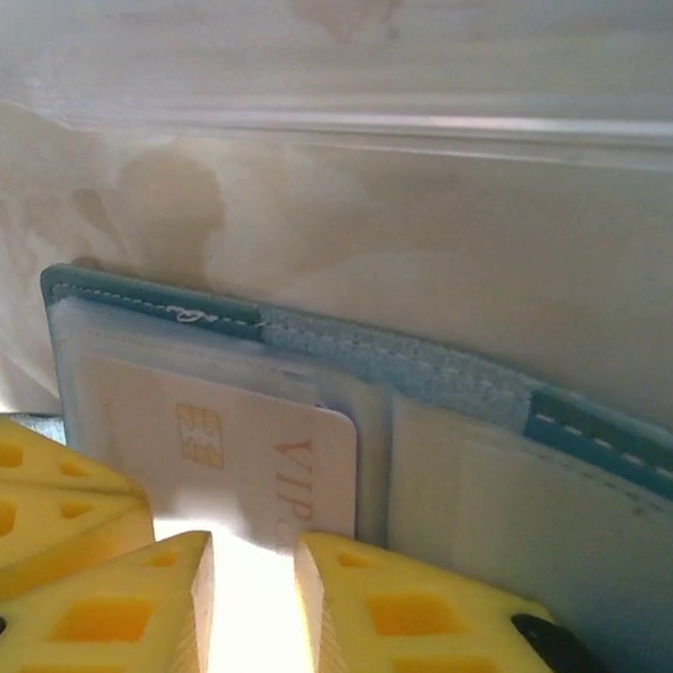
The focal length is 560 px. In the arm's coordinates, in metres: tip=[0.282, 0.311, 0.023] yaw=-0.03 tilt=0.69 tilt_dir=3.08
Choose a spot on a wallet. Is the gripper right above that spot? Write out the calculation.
Wallet: at (597, 439)
Where the gripper would land: (268, 549)
Error right in the image ≈ 0.041 m
Error up in the image ≈ 0.036 m
Image right, in the arm's axes = (cos(yaw), sin(yaw)) = (cos(-0.03), sin(-0.03)) = (1.000, -0.030)
Image up, in the arm's axes = (-sin(yaw), cos(yaw)) = (0.030, 1.000)
Move = error right · image right + error up · image up = 0.041 · (1.000, -0.030) + 0.036 · (0.030, 1.000) = (0.042, 0.035) m
Target = tip + move = (0.282, 0.311) + (0.042, 0.035) = (0.324, 0.346) m
Length of the move = √(0.042² + 0.035²) = 0.055 m
Lined up (within 0.02 m)? 0.055 ≥ 0.02, so no
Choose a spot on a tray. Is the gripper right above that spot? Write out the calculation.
Tray: at (370, 85)
Where the gripper would land: (268, 549)
Error right in the image ≈ 0.008 m
Error up in the image ≈ 0.071 m
Image right, in the arm's axes = (cos(yaw), sin(yaw)) = (cos(-0.03), sin(-0.03)) = (1.000, -0.030)
Image up, in the arm's axes = (-sin(yaw), cos(yaw)) = (0.030, 1.000)
Move = error right · image right + error up · image up = 0.008 · (1.000, -0.030) + 0.071 · (0.030, 1.000) = (0.010, 0.071) m
Target = tip + move = (0.282, 0.311) + (0.010, 0.071) = (0.292, 0.382) m
Length of the move = √(0.010² + 0.071²) = 0.072 m
Lined up (within 0.02 m)? 0.072 ≥ 0.02, so no
